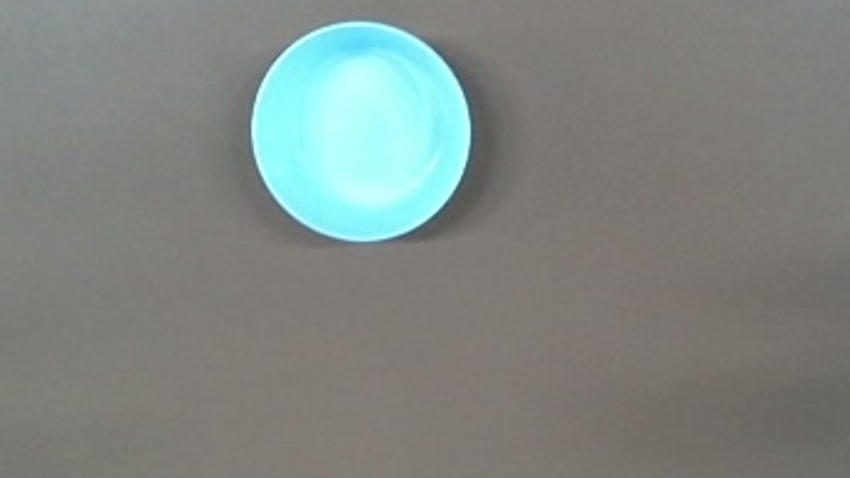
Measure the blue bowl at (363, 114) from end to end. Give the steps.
Real size ≈ 12.1 cm
Opposite edges: (360, 23), (360, 240)
Size in the image = 240 − 23 = 217 px
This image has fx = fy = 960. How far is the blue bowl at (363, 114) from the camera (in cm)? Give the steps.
Depth = focal length × real size / size in the image = 960 × 12.1 / 217 = 53.5 cm
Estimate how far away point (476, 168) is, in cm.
56.3
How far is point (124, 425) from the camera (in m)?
0.60
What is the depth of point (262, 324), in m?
0.58
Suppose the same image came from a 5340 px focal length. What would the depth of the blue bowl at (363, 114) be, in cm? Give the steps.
Depth = focal length × real size / size in the image = 5340 × 12.1 / 217 = 297.8 cm
